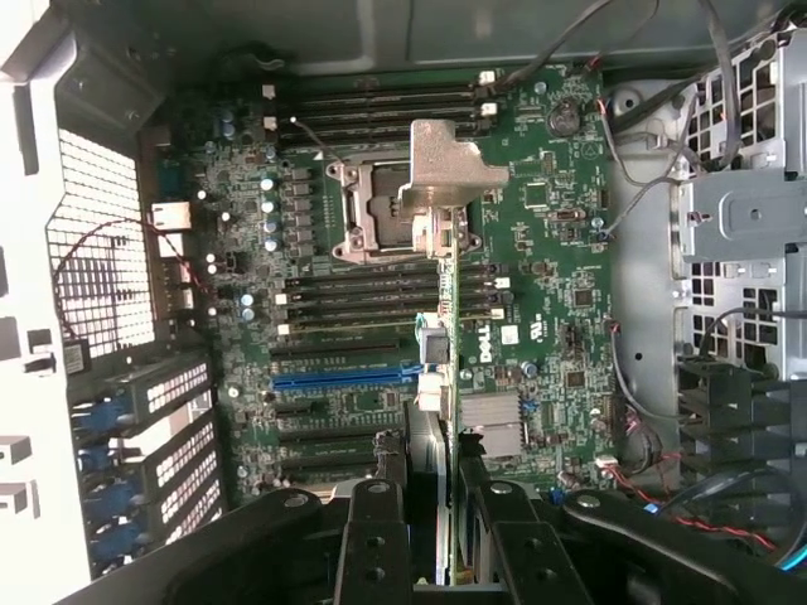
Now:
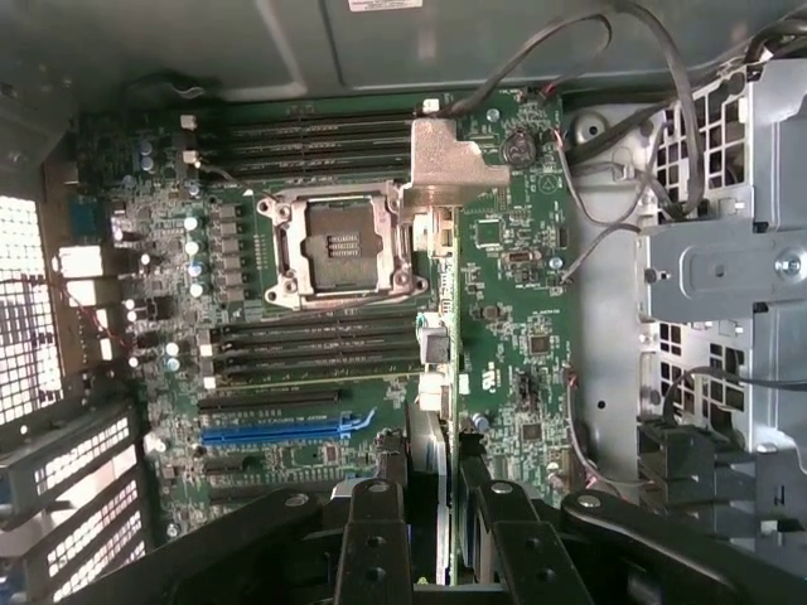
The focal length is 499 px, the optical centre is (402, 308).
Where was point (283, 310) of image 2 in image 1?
[349, 265]
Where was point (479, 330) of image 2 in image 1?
[528, 284]
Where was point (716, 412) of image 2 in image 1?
[750, 351]
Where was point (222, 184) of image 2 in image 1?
[295, 149]
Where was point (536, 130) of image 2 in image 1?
[579, 101]
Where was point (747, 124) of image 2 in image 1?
[777, 85]
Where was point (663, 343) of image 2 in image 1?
[696, 297]
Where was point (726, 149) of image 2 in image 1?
[757, 110]
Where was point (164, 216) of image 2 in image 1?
[241, 179]
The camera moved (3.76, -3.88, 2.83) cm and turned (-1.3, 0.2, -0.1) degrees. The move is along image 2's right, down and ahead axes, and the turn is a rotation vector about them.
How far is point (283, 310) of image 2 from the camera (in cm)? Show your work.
Match in image 1: (349, 265)
Lens distortion: small
With the camera's turn undone = (349, 265) rotated by (1.3, -0.2, 0.1) degrees = (347, 253)
Shift in x = 347 - 283 = 64 px
Pixels from centre = 347 - 402 = -55 px
Depth = (focal length · move right - pixels from centre · move ahead) / shift = (499 · 3.76 - (-55) · 2.83) / 64 = (1876.24 - (-155.65)) / 64 = 2031.89 / 64 = 31.7 cm
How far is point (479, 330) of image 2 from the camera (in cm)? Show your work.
Match in image 1: (528, 284)
Lens distortion: small
With the camera's turn undone = (528, 284) rotated by (1.3, -0.2, 0.1) degrees = (526, 273)
Shift in y = 273 - 330 = -57 px
Pixels from centre = 273 - 308 = -35 px
Depth = (focal length · move down - pixels from centre · move ahead) / shift = (499 · (-3.88) - (-35) · 2.83) / (-57) = (-1936.12 - (-99.05)) / (-57) = -1837.07 / (-57) = 32.2 cm
